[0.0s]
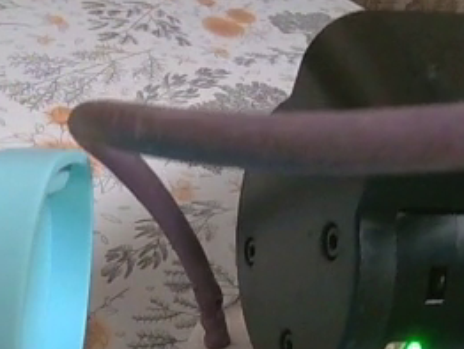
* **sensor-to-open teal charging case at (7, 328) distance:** 56 mm
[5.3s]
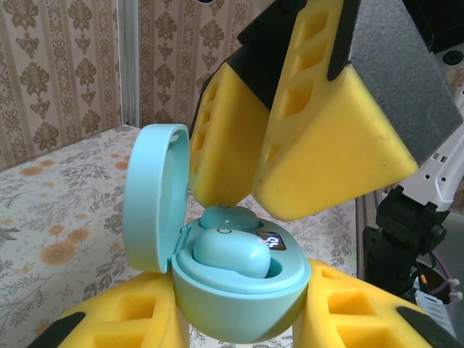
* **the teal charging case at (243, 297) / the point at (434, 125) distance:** 67 mm
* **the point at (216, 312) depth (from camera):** 65 mm
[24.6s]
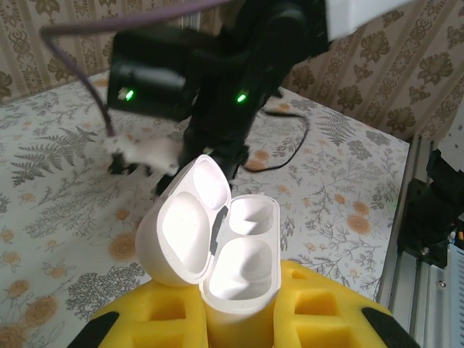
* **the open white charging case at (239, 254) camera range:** 86 mm
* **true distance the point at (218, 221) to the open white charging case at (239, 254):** 14 mm
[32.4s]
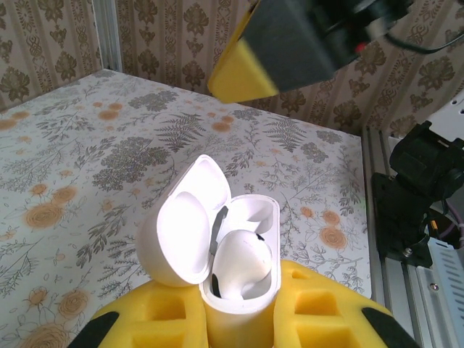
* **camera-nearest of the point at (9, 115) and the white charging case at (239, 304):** the white charging case at (239, 304)
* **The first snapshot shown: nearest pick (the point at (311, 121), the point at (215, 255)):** the point at (311, 121)
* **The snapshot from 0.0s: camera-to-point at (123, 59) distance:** 568 mm
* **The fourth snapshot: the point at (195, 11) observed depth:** 687 mm
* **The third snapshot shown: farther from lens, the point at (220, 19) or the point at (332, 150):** the point at (220, 19)
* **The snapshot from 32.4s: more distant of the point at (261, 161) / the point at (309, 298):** the point at (261, 161)
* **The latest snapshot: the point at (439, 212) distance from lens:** 489 mm
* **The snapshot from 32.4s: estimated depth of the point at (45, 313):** 281 mm
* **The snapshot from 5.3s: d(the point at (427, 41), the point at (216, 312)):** 109 mm
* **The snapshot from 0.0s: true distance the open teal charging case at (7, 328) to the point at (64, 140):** 413 mm
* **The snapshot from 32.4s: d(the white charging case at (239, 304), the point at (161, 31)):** 815 mm
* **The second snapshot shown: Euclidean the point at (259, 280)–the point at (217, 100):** 79 mm
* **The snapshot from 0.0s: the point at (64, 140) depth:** 457 mm
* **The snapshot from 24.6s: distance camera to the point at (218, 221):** 94 mm
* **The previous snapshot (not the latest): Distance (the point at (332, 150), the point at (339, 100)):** 251 mm
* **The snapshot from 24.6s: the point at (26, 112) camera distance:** 522 mm
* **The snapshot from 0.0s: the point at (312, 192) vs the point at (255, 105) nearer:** the point at (312, 192)
